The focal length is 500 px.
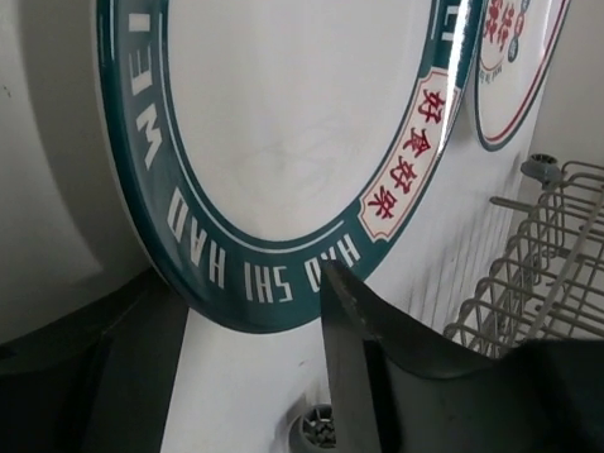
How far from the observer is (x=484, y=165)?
416mm

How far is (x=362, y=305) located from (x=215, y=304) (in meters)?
0.05

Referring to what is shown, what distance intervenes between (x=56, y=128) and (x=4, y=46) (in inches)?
0.78

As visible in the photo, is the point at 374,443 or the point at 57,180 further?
the point at 57,180

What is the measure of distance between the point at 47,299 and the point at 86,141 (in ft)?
0.13

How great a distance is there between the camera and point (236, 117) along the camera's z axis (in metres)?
0.15

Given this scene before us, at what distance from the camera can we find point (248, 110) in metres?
0.15

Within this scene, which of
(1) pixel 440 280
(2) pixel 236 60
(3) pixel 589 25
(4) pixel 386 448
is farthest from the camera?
(3) pixel 589 25

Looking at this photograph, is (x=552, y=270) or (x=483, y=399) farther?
(x=552, y=270)

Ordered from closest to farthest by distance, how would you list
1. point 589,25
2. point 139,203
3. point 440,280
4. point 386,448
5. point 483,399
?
point 483,399 → point 386,448 → point 139,203 → point 440,280 → point 589,25

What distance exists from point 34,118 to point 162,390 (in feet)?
0.22

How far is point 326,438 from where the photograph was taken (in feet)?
0.78

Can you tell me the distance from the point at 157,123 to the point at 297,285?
0.10 metres

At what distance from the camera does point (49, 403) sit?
0.192ft

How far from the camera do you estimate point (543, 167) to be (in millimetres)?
491

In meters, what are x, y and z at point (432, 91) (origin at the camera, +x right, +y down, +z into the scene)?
(0.062, -0.064, 0.239)

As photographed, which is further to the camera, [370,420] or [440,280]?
[440,280]

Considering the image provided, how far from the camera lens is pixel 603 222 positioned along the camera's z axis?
20.96 inches

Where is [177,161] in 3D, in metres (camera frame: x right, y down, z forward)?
(-0.032, -0.017, 0.126)

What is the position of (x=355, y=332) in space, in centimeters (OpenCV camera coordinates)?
(0.9, 1.8, 8.8)

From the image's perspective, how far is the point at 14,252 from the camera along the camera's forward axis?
106mm

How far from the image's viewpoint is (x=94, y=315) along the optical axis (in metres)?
0.09

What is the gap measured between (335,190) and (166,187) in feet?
0.37
